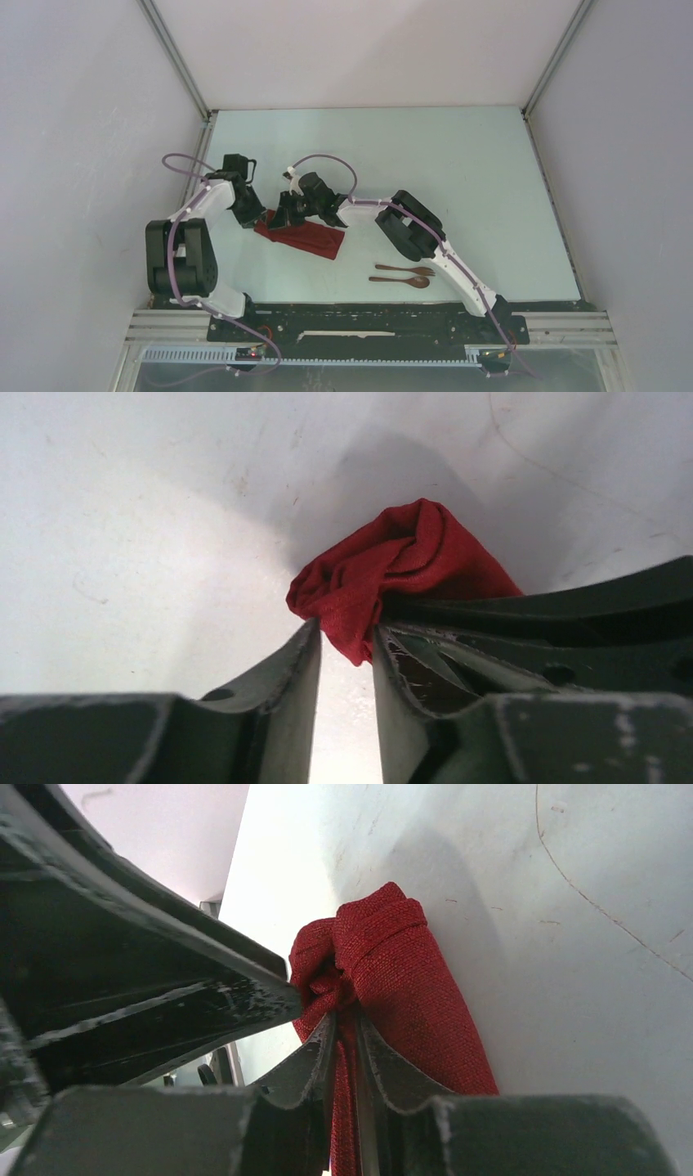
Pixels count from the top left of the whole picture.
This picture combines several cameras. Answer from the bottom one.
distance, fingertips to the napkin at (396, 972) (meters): 0.049
